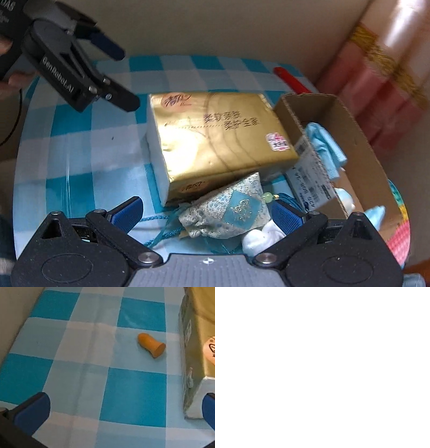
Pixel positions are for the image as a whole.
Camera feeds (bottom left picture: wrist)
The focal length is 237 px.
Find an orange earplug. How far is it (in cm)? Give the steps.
Pixel: (152, 345)
Endpoints: (137, 337), (163, 353)
Size in pixels = sqrt((163 - 137)^2 + (353 - 337)^2) = 31 px
Actual size ≈ 3.2 cm
Distance = focal length * actual size / size in pixels = 237 * 3.2 / 31 = 24.5 cm
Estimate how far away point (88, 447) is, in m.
0.172
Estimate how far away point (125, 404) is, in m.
0.202
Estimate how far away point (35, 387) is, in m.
0.206
